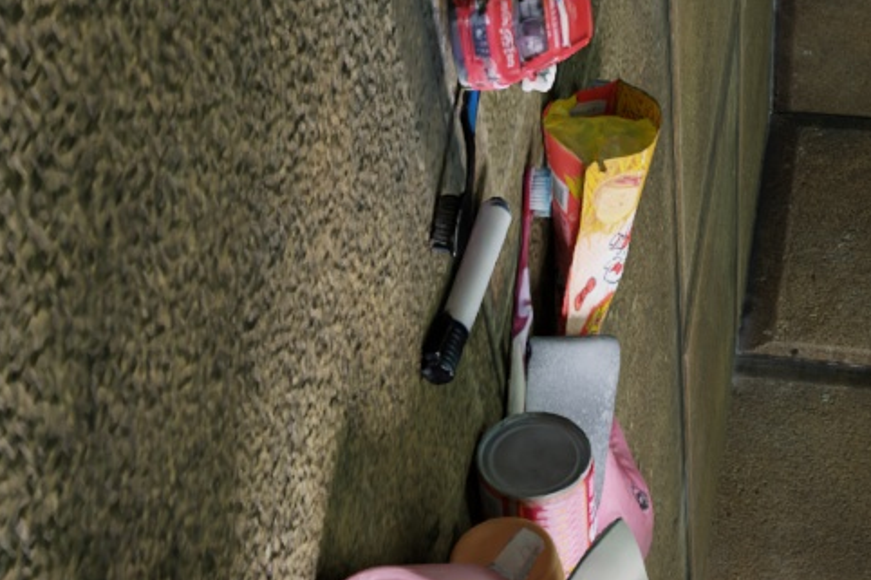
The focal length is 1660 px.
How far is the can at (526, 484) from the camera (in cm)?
95.1
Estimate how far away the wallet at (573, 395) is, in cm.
105.1
